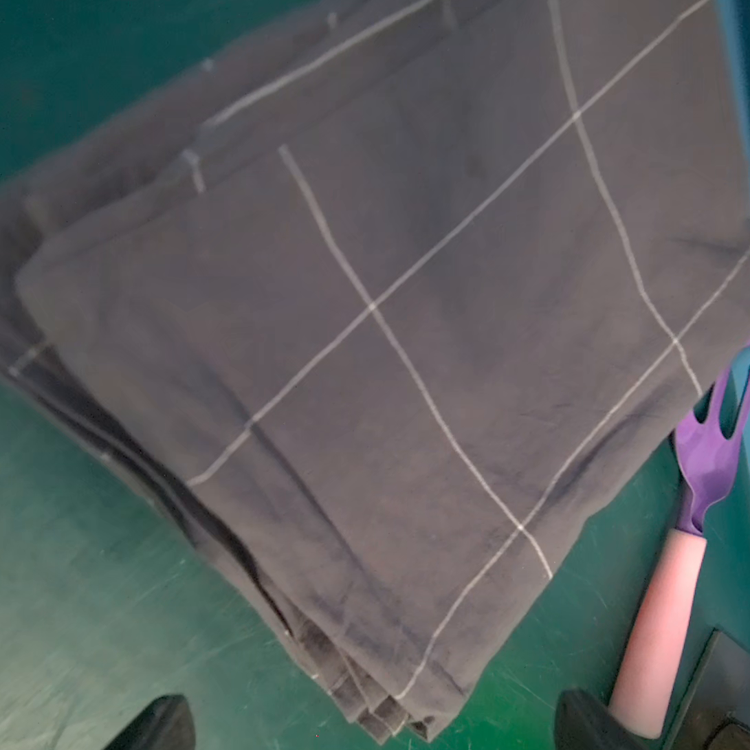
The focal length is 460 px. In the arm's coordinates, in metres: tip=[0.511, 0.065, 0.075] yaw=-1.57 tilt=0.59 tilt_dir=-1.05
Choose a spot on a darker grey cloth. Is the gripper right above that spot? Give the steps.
Darker grey cloth: pixel (382, 284)
Spot straight below the gripper: (311, 586)
Gap right in the image: about 0.026 m
Gap up in the image: about 0.077 m
Image right, in the arm's axes = (cos(yaw), sin(yaw)) = (cos(-1.57), sin(-1.57)) = (0.001, -1.000)
Image up, in the arm's axes = (-sin(yaw), cos(yaw)) = (1.000, 0.001)
Move = gap right * image right + gap up * image up = 0.026 * (0.001, -1.000) + 0.077 * (1.000, 0.001) = (0.077, -0.026) m
New position = tip + move = (0.511, 0.065) + (0.077, -0.026) = (0.588, 0.039) m
Length of the move = sqrt(0.077^2 + (-0.026)^2) = 0.081 m
Lined up (within 0.02 m)? 0.081 >= 0.02, so no
